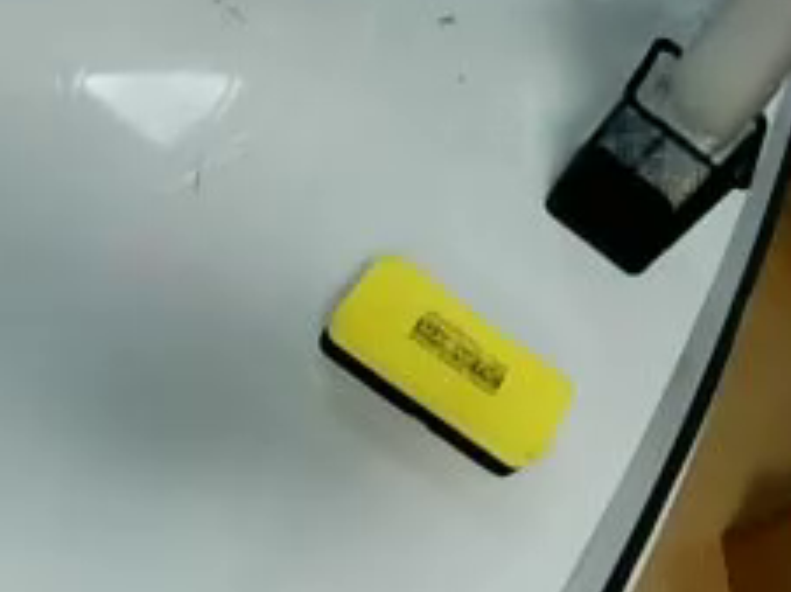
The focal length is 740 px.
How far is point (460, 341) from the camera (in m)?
0.324
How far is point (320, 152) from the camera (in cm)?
38.5
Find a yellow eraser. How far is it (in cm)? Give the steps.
Location: (400, 334)
Opposite edges: (347, 293), (552, 439)
Size in pixels = sqrt((552 - 347)^2 + (439 - 293)^2) = 252 px
True size: about 11.1 cm
Depth = focal length * true size / size in pixels = 740 * 11.1 / 252 = 32.6 cm
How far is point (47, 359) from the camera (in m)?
0.286
